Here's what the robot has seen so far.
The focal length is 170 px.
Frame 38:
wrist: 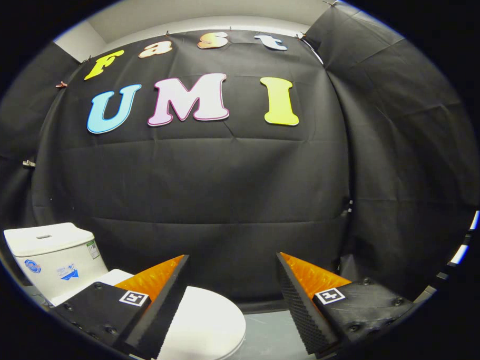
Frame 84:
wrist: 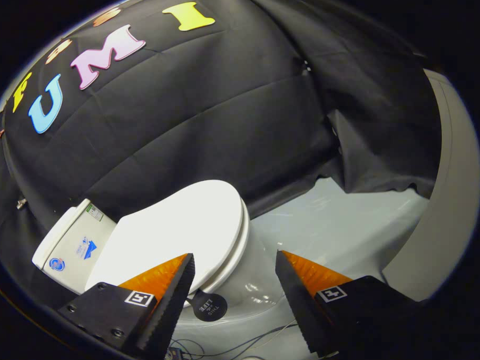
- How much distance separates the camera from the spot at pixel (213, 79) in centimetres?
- 48.1 centimetres
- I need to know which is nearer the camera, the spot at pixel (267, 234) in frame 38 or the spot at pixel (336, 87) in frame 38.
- The spot at pixel (267, 234) in frame 38
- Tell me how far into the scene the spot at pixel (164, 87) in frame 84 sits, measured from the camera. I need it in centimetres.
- 45.4 centimetres
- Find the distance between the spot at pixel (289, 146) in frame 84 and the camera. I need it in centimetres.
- 64.0 centimetres
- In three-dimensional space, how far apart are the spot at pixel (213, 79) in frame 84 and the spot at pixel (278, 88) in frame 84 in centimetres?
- 23.8 centimetres
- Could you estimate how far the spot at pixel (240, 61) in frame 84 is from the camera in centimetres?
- 46.3 centimetres
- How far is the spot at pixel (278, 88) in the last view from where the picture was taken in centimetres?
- 52.1 centimetres
